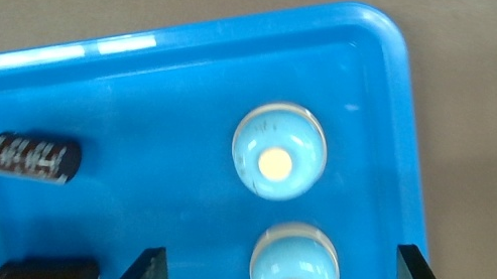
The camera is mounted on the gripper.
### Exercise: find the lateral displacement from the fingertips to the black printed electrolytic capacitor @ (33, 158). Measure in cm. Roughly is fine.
left by 17

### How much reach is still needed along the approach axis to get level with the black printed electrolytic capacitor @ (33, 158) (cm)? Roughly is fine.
9

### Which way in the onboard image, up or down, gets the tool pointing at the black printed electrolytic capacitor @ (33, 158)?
up

